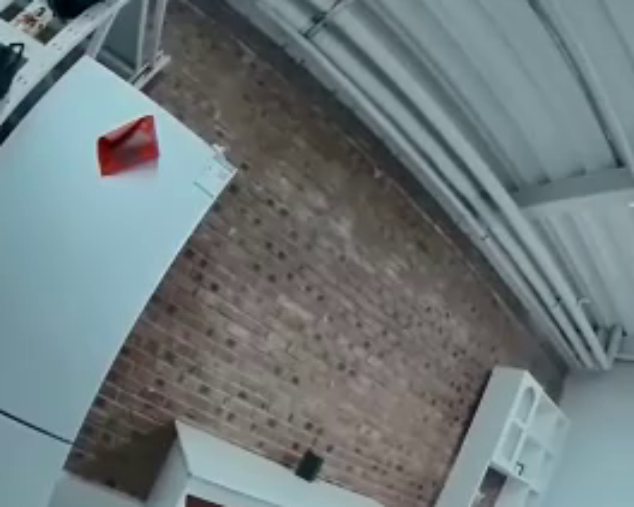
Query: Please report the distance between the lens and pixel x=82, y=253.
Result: It's 86.7 cm away.
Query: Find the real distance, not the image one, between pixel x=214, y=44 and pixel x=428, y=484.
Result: They're about 292.7 cm apart.
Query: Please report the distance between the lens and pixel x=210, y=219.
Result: Roughly 169.8 cm from the viewpoint.
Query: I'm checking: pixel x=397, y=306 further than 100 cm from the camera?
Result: Yes
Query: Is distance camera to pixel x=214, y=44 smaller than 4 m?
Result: Yes
